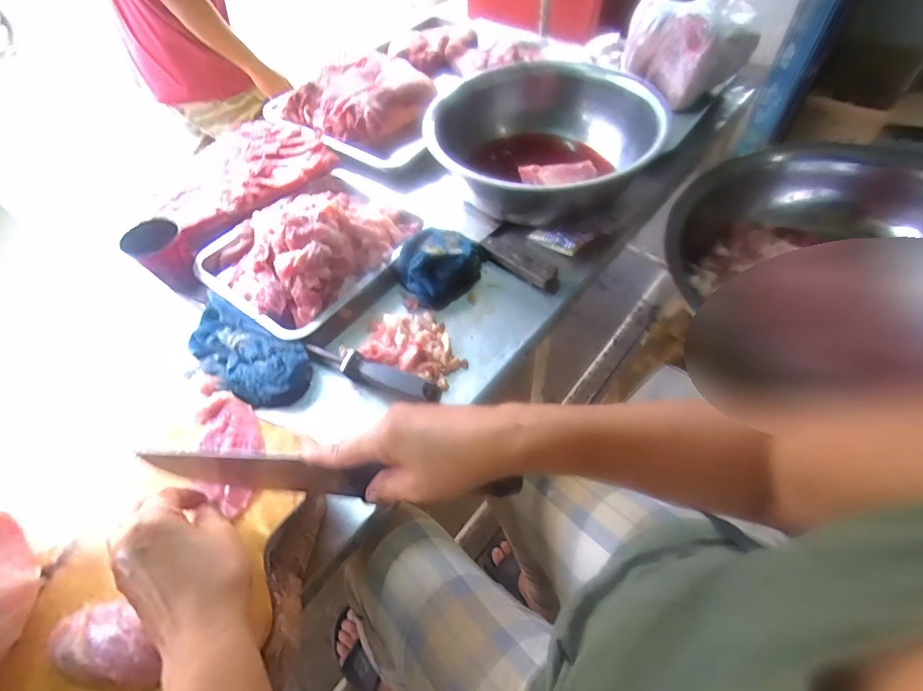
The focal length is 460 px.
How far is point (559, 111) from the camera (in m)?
0.71
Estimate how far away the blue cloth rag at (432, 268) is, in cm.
68.1
